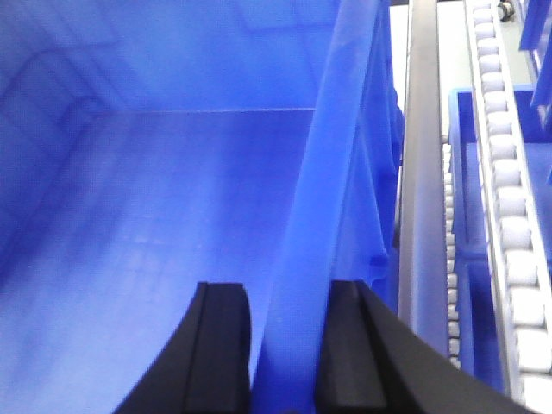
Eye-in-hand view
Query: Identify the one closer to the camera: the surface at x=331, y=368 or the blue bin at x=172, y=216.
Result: the surface at x=331, y=368
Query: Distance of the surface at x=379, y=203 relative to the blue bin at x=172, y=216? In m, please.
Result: 0.161 meters
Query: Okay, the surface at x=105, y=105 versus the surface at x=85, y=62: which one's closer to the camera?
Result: the surface at x=85, y=62
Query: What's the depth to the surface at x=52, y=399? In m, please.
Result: 0.266 meters
